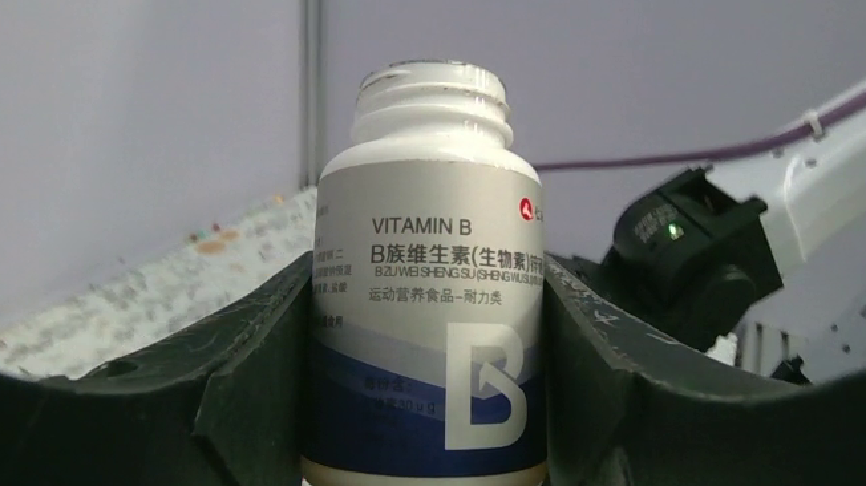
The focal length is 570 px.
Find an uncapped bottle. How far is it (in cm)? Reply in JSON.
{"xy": [427, 308], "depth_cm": 10.1}
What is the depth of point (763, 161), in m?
0.319
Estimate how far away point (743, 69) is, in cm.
67.5
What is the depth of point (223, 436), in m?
0.076
